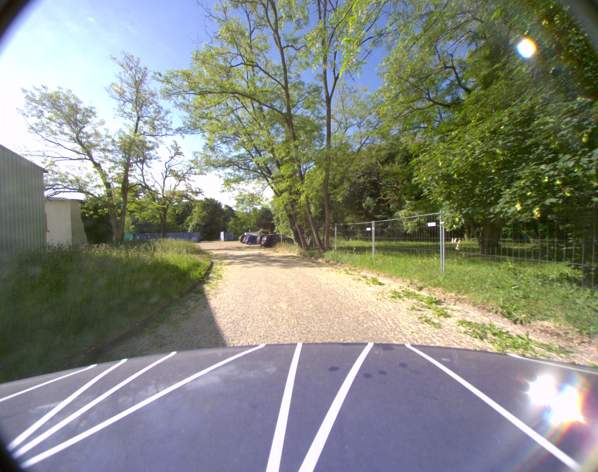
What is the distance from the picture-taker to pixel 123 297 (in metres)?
4.21

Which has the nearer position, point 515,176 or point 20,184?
point 515,176

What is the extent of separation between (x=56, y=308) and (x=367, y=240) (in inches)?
1121

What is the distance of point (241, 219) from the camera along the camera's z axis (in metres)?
69.2

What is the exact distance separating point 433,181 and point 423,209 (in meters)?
6.86

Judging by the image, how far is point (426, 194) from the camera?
160 inches

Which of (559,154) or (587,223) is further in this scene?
(587,223)

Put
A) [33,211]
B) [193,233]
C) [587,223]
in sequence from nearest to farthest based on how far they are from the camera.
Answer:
[587,223], [33,211], [193,233]

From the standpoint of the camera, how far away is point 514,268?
7406 mm

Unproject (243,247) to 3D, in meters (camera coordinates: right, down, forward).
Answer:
(-7.78, 1.30, 28.54)

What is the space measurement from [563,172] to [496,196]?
30.7 inches

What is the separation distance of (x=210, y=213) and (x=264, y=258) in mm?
57030

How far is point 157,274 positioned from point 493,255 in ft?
46.4

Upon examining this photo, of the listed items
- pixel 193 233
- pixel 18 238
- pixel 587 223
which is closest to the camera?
pixel 587 223

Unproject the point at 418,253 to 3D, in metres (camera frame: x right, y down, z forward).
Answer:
(6.71, 0.84, 11.90)

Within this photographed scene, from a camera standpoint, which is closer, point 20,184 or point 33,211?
point 20,184

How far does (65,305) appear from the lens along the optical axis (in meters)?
3.23

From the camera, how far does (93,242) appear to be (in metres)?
19.3

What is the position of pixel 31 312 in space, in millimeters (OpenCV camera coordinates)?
(-3680, 1014, 2876)

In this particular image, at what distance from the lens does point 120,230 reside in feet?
59.1

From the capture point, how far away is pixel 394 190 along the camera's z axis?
99.1ft

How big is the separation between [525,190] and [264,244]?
24300mm

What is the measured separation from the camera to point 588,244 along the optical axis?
419cm
